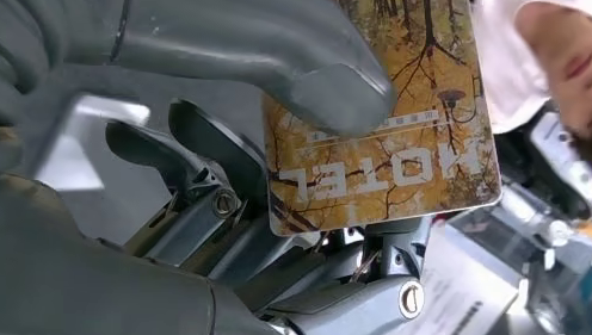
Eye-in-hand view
The point at (285, 177) or the point at (117, 185): which one is nearer the camera? -> The point at (285, 177)
Camera-to-point at (279, 211) range? -> About 13.3cm
From the camera, how far is the point at (313, 184)? -> About 13.0cm
Depth estimate for the point at (441, 111), please. -> About 12.0cm
Distance, the point at (279, 211) to the point at (437, 118)? -> About 4.6cm
How far away from the viewer does the point at (414, 118) sit? -> About 12.2cm
